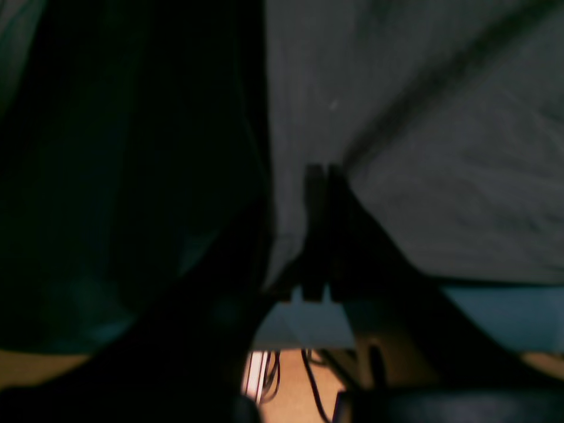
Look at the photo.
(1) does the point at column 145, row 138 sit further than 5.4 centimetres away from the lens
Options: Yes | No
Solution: Yes
